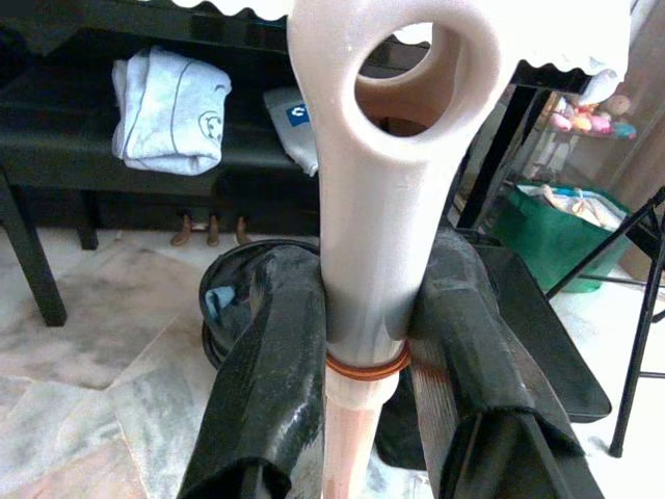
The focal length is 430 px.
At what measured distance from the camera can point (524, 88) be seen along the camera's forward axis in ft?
2.86

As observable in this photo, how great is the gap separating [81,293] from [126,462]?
41.9 centimetres

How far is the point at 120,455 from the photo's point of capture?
0.71 metres

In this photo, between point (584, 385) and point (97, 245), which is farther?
point (97, 245)

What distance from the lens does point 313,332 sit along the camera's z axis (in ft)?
0.23

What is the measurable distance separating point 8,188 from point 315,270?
0.78m

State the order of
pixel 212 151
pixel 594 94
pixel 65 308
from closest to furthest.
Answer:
1. pixel 212 151
2. pixel 594 94
3. pixel 65 308

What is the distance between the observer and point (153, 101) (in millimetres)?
628

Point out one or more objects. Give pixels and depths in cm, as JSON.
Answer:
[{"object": "broom handle", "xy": [379, 209], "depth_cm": 6.6}]

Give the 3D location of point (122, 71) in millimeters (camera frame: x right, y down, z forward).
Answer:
(-340, -277, 658)

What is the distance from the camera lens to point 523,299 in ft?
2.81

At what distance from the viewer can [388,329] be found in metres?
0.09

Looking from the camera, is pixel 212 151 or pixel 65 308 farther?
pixel 65 308

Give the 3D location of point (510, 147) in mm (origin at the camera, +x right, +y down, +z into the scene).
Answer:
(393, -224, 938)

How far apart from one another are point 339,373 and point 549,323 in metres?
0.83

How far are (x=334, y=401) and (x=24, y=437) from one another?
84.9 cm

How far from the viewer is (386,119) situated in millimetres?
67

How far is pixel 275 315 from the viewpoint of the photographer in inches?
2.78
